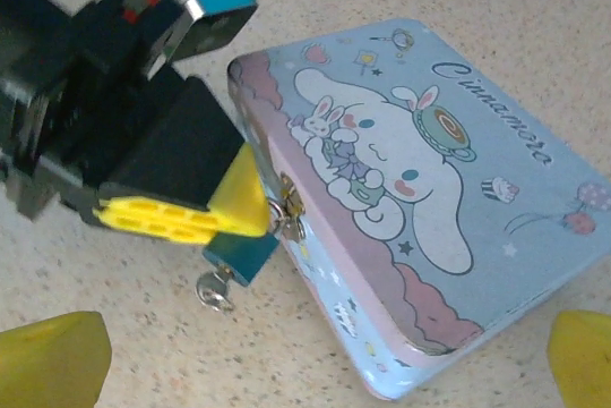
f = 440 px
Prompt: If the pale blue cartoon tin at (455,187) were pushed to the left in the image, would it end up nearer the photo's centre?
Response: Yes.

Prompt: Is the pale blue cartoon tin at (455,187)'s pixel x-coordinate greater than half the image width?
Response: Yes.

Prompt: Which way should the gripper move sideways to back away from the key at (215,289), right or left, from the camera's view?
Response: Right.

